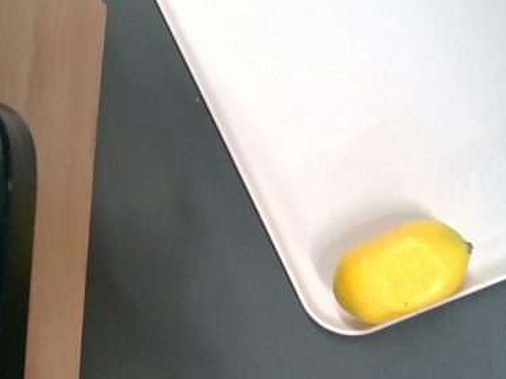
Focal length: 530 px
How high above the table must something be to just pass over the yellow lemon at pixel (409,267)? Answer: around 4.6 centimeters
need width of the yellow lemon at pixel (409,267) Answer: around 4.8 centimeters
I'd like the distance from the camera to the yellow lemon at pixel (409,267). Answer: around 30.7 centimeters
